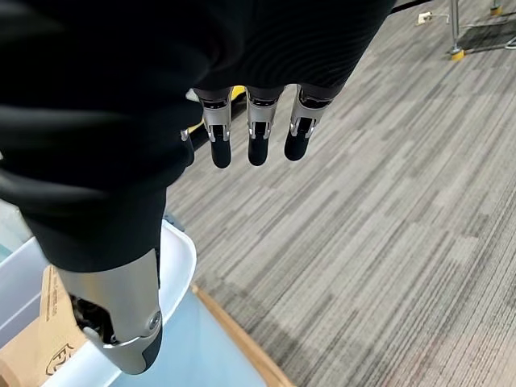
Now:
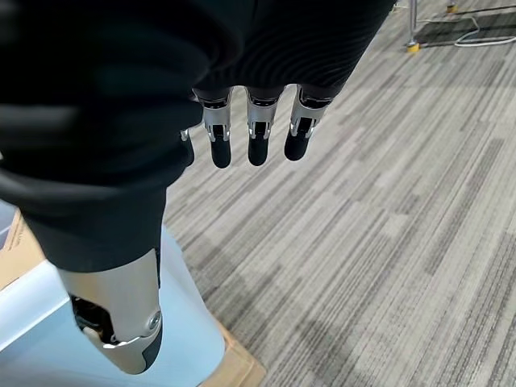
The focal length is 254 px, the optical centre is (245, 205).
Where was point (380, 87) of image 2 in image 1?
[425, 98]
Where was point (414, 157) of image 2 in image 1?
[476, 171]
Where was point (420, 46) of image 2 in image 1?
[465, 52]
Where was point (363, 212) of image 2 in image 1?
[422, 235]
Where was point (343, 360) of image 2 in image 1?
out of view
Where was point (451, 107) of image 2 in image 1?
[512, 115]
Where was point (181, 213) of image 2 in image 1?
[222, 237]
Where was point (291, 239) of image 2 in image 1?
[341, 265]
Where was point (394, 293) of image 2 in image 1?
[472, 331]
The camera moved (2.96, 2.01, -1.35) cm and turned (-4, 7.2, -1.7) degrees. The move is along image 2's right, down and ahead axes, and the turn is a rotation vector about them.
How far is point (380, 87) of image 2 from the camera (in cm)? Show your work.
In image 1: (425, 98)
Lens distortion: small
Corrected for the turn = (425, 98) rotated by (4, -7.2, 1.7) degrees = (388, 90)
Disparity in x = 388 − 380 = 8 px, too small to triangulate
Depth by eye ≈ 106.7 cm
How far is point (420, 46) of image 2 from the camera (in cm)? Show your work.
In image 1: (465, 52)
Lens distortion: small
Corrected for the turn = (465, 52) rotated by (4, -7.2, 1.7) degrees = (426, 49)
Disparity in x = 426 − 420 = 6 px, too small to triangulate
Depth by eye ≈ 118.0 cm
